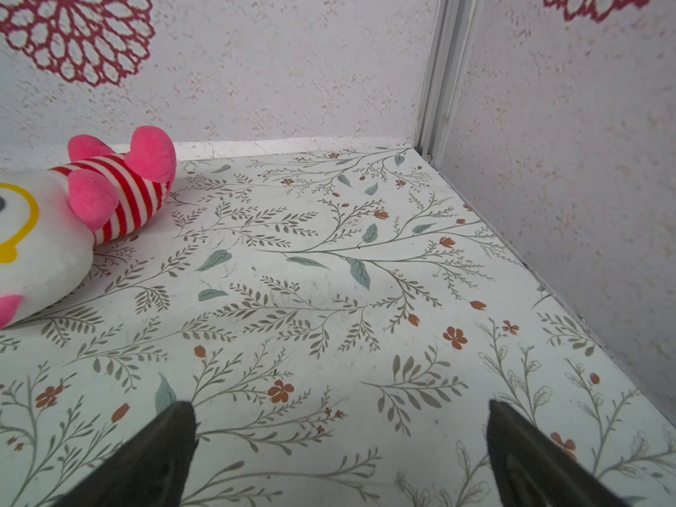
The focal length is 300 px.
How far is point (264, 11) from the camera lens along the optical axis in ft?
1.220

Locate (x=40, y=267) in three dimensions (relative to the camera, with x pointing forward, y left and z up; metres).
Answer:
(0.191, 0.184, -0.008)

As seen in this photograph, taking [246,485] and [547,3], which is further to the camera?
[547,3]

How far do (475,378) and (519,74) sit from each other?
316 millimetres

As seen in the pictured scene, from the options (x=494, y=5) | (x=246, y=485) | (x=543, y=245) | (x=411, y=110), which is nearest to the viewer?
(x=246, y=485)

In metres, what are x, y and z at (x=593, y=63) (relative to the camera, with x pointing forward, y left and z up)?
(0.258, -0.224, 0.156)

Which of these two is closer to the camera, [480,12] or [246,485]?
[246,485]

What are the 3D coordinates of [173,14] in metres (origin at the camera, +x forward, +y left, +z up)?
(0.355, 0.194, 0.265)

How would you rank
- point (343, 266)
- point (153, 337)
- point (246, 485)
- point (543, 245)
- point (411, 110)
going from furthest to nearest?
point (411, 110) → point (543, 245) → point (343, 266) → point (153, 337) → point (246, 485)

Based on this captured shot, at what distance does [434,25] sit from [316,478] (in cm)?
50.6

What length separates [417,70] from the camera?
45.0 centimetres

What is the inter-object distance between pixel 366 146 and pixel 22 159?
1.571ft

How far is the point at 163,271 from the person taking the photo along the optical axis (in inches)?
10.30

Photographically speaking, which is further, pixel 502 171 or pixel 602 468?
pixel 502 171

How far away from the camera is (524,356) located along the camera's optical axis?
213mm

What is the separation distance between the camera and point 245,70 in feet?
1.327

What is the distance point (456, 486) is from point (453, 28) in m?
0.475

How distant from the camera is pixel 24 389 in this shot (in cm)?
19.0

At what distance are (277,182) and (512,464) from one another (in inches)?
13.54

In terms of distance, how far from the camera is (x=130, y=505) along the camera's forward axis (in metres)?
0.070

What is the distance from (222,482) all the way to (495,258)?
0.265 metres

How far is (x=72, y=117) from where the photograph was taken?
0.395m

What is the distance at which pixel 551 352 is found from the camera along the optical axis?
21.6cm
